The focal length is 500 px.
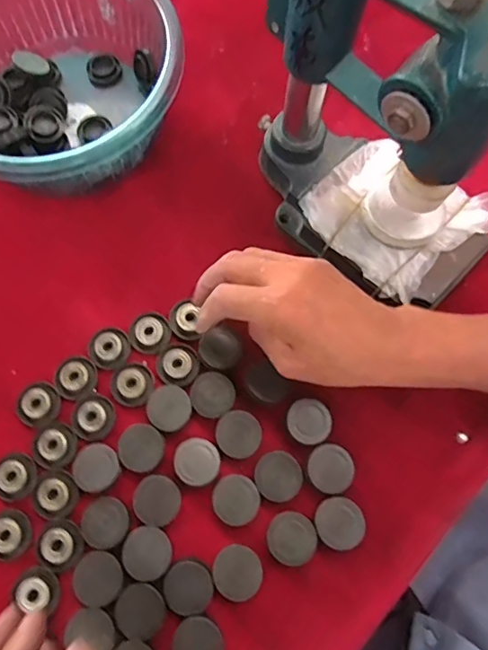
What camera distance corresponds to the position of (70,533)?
35.3 cm

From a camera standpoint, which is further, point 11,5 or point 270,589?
point 11,5

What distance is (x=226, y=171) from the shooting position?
0.45 m

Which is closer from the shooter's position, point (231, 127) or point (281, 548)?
point (281, 548)

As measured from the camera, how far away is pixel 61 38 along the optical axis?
1.508ft

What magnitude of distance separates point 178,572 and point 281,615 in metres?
0.07

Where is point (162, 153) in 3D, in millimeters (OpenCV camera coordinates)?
(-75, -156, 446)

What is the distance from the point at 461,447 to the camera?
1.278 feet

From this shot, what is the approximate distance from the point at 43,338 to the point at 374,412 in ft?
0.87

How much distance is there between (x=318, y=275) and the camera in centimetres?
32.7

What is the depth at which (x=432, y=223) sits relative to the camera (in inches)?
14.79

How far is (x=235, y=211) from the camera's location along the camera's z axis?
43.7cm

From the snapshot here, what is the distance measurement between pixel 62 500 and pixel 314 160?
12.91 inches

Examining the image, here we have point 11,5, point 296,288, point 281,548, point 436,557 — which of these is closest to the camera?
point 296,288

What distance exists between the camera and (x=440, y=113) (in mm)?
257

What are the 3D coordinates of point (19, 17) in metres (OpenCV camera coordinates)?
(-0.204, -0.280, 0.431)

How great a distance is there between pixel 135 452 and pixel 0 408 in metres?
0.12

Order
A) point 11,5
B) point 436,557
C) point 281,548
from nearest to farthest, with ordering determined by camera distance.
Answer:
point 281,548 < point 11,5 < point 436,557

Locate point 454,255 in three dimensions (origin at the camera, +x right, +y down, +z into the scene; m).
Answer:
(0.160, -0.054, 0.394)

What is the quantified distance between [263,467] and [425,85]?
258 mm

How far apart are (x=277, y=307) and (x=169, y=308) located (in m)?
0.12

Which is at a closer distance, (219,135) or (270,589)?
(270,589)

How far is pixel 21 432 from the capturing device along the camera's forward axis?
0.38 meters
